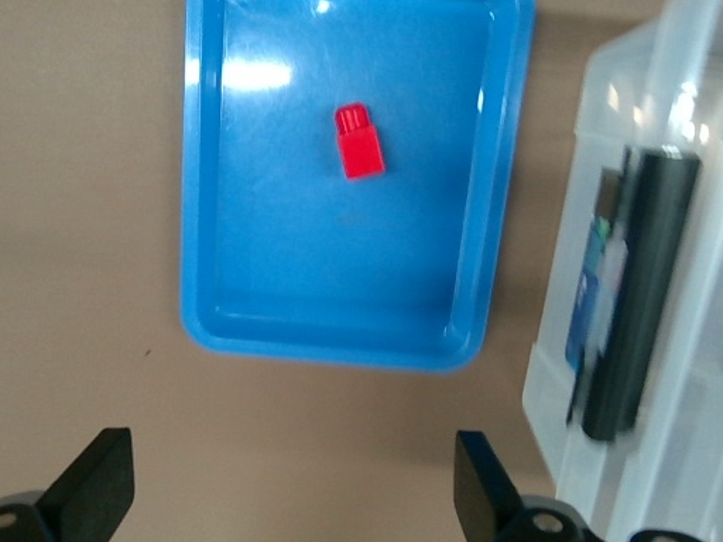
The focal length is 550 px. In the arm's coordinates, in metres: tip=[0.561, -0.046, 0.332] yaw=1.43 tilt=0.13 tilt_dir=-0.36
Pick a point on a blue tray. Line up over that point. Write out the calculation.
Blue tray: pixel (312, 264)
Spot straight below the gripper: (326, 246)
Error right in the image ≈ -0.013 m
Error up in the image ≈ -0.016 m
Image right, in the arm's axes = (cos(yaw), sin(yaw)) = (cos(1.43), sin(1.43)) = (0.140, 0.990)
Image up, in the arm's axes = (-sin(yaw), cos(yaw)) = (-0.990, 0.140)
Move = error right × image right + error up × image up = -0.013 × (0.140, 0.990) + (-0.016) × (-0.990, 0.140) = (0.014, -0.015) m
New position = tip + move = (0.561, -0.046) + (0.014, -0.015) = (0.575, -0.061) m
Distance to move = √(0.014² + (-0.015)²) = 0.021 m
Lined up before moving (within 0.02 m)? 0.021 ≥ 0.02, so no
